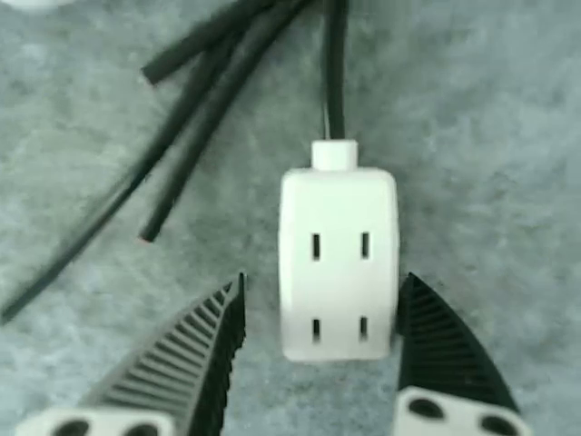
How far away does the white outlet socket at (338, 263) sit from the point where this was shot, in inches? 4.2 in
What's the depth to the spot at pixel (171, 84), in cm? 12.0 cm
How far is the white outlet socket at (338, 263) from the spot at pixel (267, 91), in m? 0.054 m
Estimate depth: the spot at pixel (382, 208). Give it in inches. 4.1 in
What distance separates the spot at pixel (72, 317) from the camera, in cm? 14.3 cm
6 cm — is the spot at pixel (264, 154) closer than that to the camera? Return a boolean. false
